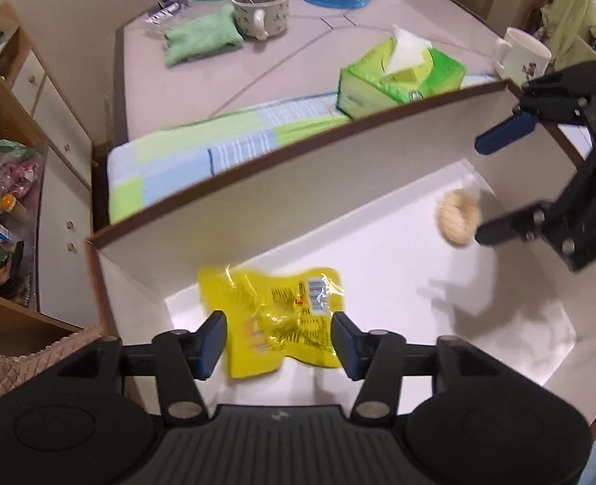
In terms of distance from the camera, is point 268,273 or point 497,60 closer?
point 268,273

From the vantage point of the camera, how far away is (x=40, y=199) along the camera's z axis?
67.3 centimetres

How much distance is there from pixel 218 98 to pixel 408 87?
22.3cm

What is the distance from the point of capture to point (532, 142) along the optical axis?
21.7cm

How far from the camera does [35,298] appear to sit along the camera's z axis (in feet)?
1.784

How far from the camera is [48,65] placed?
30.07 inches

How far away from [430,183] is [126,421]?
0.309 m

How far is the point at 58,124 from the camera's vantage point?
0.851 m

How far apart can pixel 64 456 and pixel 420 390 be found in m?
0.236

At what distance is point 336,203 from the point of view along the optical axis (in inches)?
9.95

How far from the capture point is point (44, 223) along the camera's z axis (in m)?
0.671

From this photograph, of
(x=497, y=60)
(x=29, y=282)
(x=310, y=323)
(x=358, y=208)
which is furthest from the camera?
(x=29, y=282)

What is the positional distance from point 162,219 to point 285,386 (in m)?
0.148

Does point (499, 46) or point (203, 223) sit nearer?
point (203, 223)

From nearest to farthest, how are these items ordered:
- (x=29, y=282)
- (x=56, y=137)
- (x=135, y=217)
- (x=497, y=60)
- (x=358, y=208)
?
(x=135, y=217), (x=358, y=208), (x=497, y=60), (x=29, y=282), (x=56, y=137)

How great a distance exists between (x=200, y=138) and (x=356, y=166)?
191 mm

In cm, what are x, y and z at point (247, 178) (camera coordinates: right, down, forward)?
(-2.7, -3.5, 17.1)

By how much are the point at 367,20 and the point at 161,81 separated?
0.355m

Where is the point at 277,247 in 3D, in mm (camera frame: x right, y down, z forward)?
(-17, 4, 266)

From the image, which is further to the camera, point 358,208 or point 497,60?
point 497,60

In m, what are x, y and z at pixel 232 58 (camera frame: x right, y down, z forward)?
(-0.090, -0.259, 0.394)

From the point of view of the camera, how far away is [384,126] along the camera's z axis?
18.9 centimetres

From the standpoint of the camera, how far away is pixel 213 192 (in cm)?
16.7
